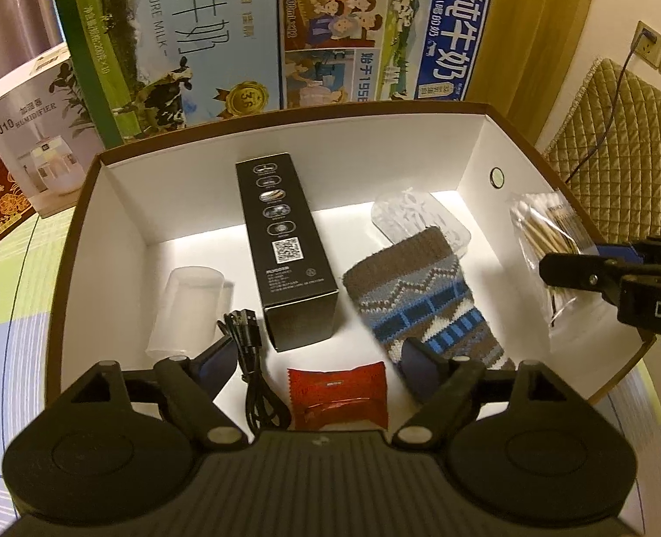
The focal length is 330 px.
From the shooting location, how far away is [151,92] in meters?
0.251

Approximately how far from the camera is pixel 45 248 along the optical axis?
0.896 feet

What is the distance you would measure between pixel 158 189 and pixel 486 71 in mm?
625

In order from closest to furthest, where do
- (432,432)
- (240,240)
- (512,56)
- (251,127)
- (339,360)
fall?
1. (432,432)
2. (251,127)
3. (339,360)
4. (240,240)
5. (512,56)

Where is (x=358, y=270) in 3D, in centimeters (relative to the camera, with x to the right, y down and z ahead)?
(1.9, 0.1, 22.3)

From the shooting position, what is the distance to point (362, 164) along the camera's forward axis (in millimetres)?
276

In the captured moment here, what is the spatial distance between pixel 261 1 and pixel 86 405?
0.324 meters

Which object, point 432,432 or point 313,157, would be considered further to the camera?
point 313,157

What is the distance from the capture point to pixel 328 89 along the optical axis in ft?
1.204

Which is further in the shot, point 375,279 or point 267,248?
point 375,279

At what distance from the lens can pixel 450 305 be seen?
8.98 inches

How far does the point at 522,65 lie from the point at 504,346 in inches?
24.98

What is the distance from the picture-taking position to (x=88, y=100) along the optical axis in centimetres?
22.1

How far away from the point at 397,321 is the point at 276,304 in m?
0.082

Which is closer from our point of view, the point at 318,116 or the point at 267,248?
the point at 267,248

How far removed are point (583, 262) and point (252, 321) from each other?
214mm

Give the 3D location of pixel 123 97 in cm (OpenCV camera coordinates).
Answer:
(-20.4, -16.9, 23.9)

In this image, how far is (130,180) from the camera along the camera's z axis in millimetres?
218

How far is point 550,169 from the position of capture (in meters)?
0.206

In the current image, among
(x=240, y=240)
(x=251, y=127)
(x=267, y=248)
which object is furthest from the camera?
(x=240, y=240)

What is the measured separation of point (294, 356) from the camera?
238mm

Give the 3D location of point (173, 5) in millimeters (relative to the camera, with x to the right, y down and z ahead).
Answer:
(-135, -229, 188)

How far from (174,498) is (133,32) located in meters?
0.326
